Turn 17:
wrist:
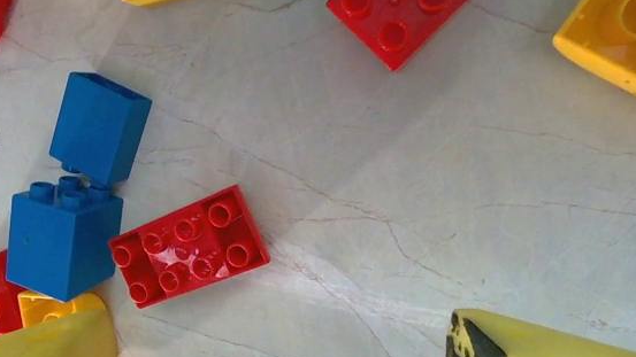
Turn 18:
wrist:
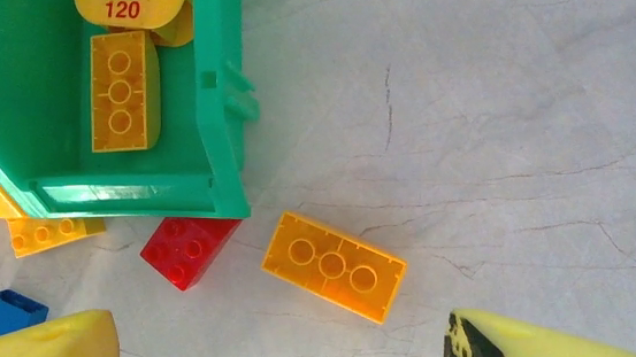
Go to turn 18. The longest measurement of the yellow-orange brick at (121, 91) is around 64 millimetres.
